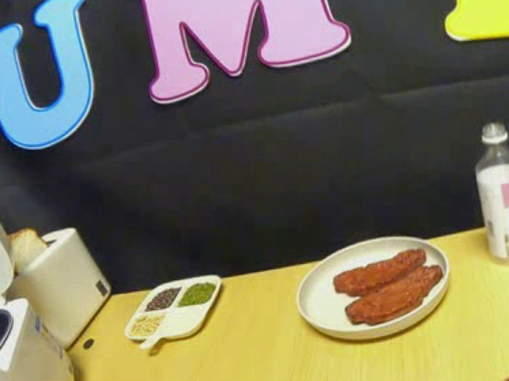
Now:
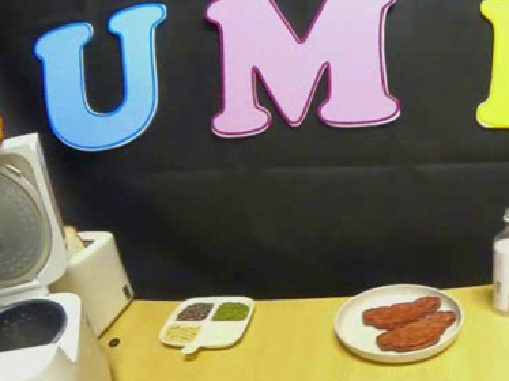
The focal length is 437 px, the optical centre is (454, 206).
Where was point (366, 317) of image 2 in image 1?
[337, 284]
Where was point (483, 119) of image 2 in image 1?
[454, 31]
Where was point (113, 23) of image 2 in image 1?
[39, 16]
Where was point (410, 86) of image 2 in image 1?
[358, 8]
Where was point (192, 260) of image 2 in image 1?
[164, 242]
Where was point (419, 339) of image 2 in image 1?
[396, 305]
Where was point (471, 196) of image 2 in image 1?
[456, 122]
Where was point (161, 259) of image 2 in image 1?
[134, 246]
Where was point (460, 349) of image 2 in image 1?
[447, 313]
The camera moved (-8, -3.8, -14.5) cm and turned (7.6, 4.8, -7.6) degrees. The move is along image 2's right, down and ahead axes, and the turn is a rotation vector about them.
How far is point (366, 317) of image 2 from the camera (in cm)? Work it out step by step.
Match in image 1: (337, 284)
Lens distortion: too large to triangulate
Depth by eye ~ 67.7 cm
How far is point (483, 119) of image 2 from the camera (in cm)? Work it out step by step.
Match in image 1: (454, 31)
Lens distortion: too large to triangulate
Depth by eye ~ 85.1 cm
